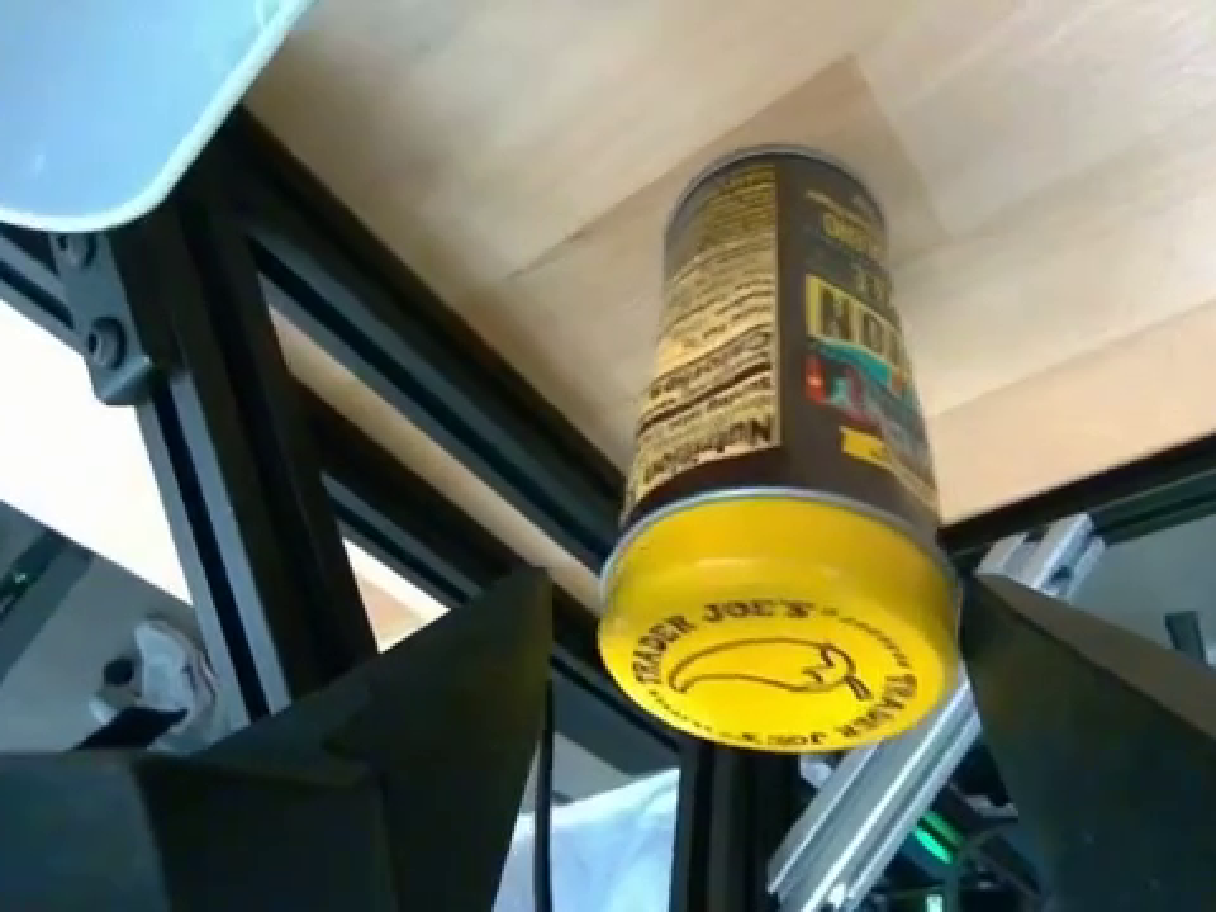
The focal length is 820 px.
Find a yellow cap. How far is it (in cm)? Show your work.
Pixel: (781, 644)
Edges: (601, 624), (953, 624)
Size in pixels = 953 - 601 = 352 px
Real size ≈ 4.7 cm
Distance = focal length × real size / size in pixels = 820 × 4.7 / 352 = 10.9 cm
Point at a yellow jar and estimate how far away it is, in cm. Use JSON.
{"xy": [779, 434], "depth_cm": 11.4}
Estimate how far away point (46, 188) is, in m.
0.102
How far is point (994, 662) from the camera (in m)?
0.094
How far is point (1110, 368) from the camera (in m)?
0.205
